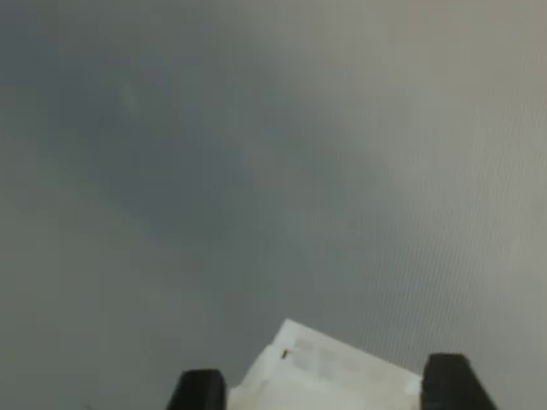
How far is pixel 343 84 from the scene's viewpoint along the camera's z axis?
155mm

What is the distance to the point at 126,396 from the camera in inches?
7.31

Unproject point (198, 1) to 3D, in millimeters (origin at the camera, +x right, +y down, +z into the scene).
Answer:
(-14, -38, 147)

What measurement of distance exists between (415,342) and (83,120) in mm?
90

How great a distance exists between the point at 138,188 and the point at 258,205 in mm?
25

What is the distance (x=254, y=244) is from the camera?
0.17 meters

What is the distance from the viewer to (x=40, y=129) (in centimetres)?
15.6

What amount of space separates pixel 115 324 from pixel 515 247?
91mm

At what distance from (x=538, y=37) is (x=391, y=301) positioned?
0.211 ft

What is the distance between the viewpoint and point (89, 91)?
0.504ft

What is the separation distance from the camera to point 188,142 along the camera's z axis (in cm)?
15.9

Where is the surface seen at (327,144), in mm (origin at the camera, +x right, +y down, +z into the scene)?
(11, -12, 161)

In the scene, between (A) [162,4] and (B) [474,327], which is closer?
(A) [162,4]

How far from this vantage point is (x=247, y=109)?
15.7 centimetres

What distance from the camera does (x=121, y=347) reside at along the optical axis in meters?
0.18

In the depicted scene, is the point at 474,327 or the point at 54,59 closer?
the point at 54,59

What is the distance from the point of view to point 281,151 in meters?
0.16

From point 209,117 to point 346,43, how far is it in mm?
31

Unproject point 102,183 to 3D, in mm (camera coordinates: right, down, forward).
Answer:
(-35, -5, 162)

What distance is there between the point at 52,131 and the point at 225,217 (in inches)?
1.55
